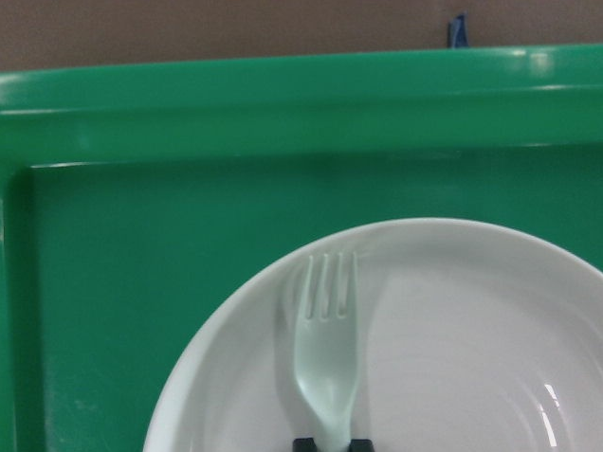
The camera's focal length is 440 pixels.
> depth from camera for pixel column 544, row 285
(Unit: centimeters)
14.8 cm
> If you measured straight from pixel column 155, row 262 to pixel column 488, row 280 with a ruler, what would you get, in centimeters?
12.0 cm
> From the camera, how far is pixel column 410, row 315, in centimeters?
15.4 cm
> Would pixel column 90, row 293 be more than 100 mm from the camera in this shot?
yes
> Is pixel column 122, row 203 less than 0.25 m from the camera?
yes
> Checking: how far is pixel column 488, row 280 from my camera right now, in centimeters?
15.2 cm
